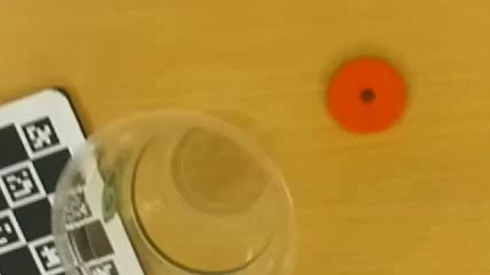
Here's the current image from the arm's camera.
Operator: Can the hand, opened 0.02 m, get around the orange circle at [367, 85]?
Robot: Nope.
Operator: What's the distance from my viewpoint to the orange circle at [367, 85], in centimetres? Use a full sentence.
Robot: Measured from the camera, the orange circle at [367, 85] is 40.7 cm away.
